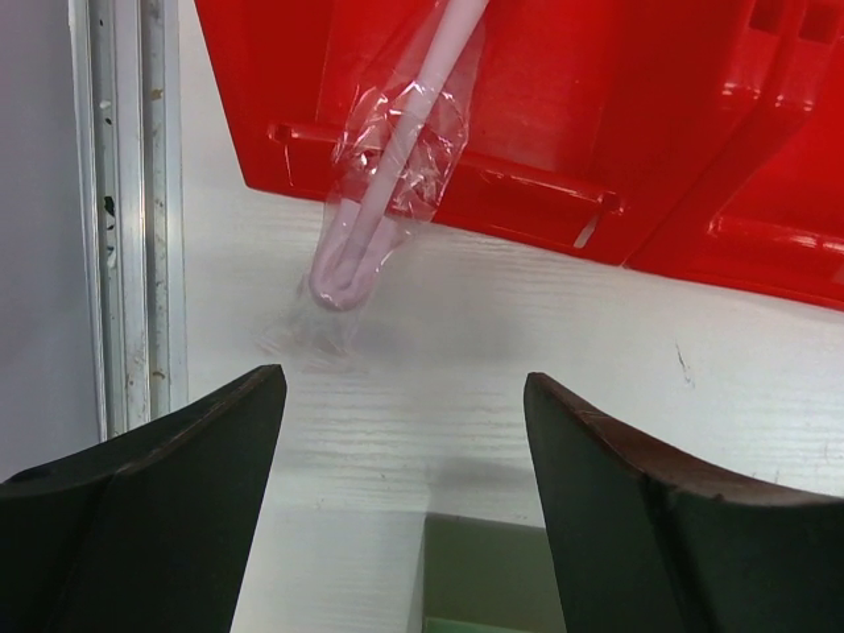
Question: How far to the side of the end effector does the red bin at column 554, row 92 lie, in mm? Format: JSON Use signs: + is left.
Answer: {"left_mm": -50}

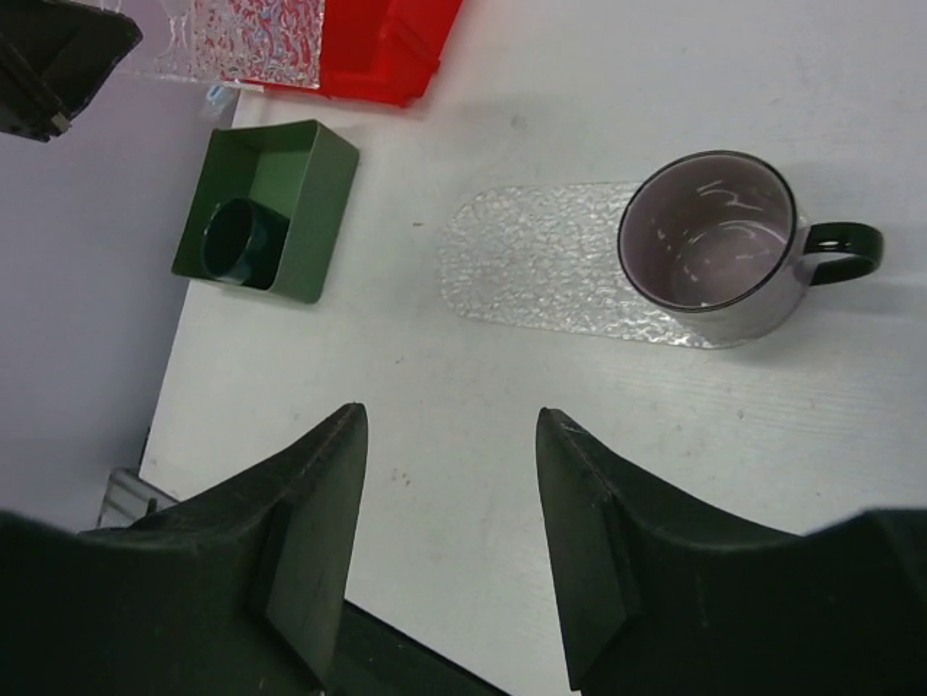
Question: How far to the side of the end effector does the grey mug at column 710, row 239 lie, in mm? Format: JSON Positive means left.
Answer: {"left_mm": -162}

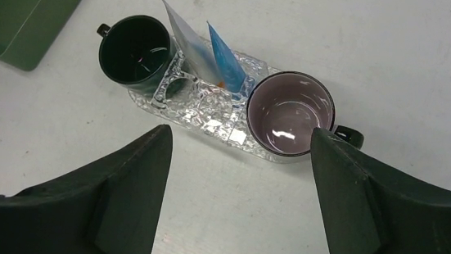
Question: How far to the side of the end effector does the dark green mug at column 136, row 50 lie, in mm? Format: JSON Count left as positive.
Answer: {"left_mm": 147}

